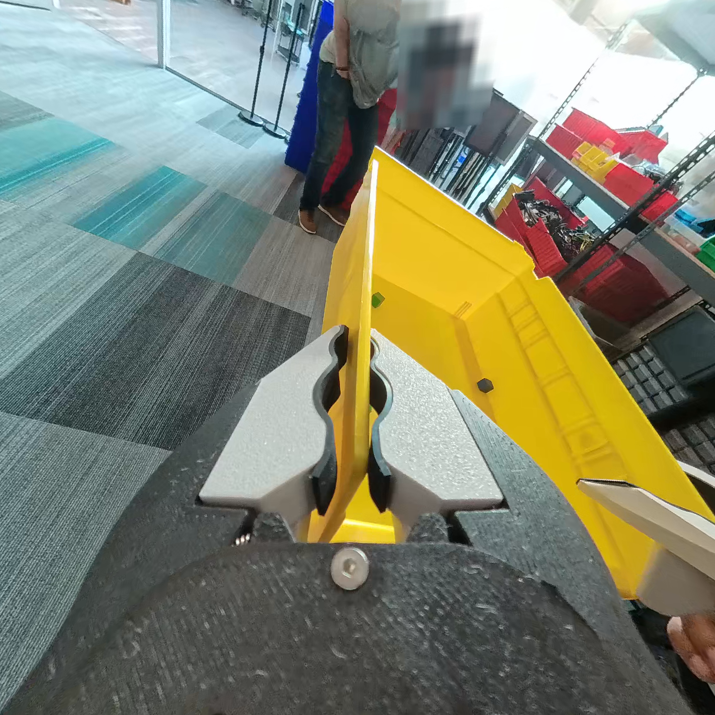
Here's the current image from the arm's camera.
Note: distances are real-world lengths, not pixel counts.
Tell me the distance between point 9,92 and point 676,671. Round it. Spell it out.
three hundred forty-five centimetres
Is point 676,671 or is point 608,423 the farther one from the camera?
point 676,671
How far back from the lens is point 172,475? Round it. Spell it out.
seven centimetres
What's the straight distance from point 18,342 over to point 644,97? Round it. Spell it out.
three hundred eighty-nine centimetres
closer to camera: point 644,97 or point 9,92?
point 9,92
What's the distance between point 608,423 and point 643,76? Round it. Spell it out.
three hundred fifty-four centimetres
